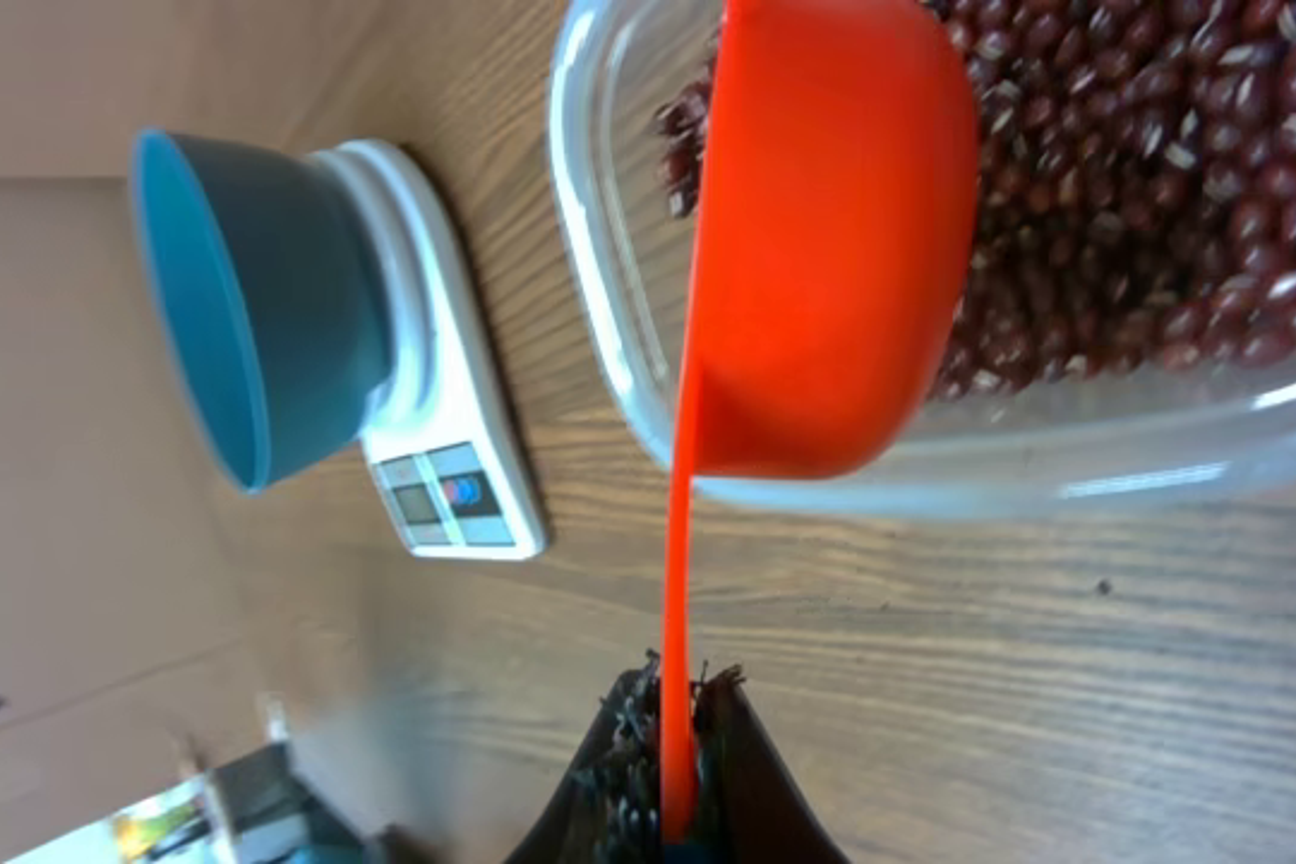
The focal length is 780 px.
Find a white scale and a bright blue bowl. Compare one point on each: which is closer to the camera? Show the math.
White scale: pixel (440, 433), depth: about 38.6 cm
Bright blue bowl: pixel (258, 253), depth: about 30.1 cm
Compare the depths: 30.1 < 38.6
Closer: bright blue bowl
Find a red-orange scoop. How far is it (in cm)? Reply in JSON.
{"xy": [843, 135], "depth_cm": 8.9}
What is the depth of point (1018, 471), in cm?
11.8
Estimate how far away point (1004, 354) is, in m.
0.151
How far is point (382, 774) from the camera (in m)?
0.722
